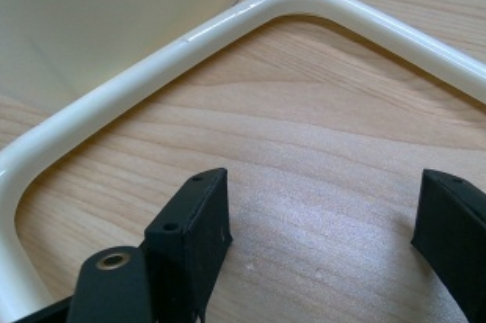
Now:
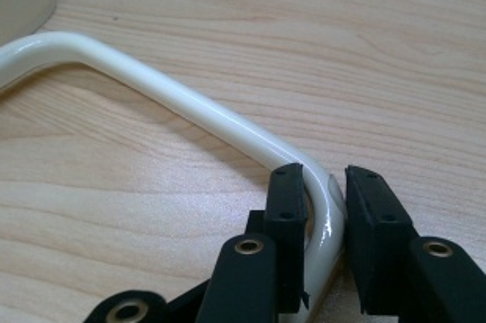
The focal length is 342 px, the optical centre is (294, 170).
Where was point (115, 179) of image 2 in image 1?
[378, 128]
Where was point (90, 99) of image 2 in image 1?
[327, 51]
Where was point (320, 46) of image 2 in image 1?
out of view
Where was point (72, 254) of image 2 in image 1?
[361, 193]
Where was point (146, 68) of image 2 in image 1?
[395, 24]
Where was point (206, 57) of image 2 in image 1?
[428, 22]
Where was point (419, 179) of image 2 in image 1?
out of view
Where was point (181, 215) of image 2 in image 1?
[455, 167]
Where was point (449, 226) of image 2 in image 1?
out of view
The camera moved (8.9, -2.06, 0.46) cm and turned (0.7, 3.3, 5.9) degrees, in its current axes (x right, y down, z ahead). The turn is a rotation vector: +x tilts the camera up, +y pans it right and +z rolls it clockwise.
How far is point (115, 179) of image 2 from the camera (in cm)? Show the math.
In image 1: (378, 128)
Lens distortion: small
Corrected for the turn = (378, 128) rotated by (-0.7, -3.3, -5.9) degrees = (353, 125)
Parallax in x = 353 - 115 = 238 px
Pixels from centre = 353 - 294 = 59 px
Depth = (focal length * move right - pixels from centre * move ahead) / parallax = (342 * 8.9 - 59 * 0.46) / 238 = (3043.8 - 27.14) / 238 = 3016.66 / 238 = 12.7 cm
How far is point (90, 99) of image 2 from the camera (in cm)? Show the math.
In image 1: (327, 51)
Lens distortion: small
Corrected for the turn = (327, 51) rotated by (-0.7, -3.3, -5.9) degrees = (295, 54)
Parallax in x = 295 - 90 = 205 px
Pixels from centre = 295 - 294 = 1 px
Depth = (focal length * move right - pixels from centre * move ahead) / parallax = (342 * 8.9 - 1 * 0.46) / 205 = (3043.8 - 0.46) / 205 = 3043.34 / 205 = 14.8 cm
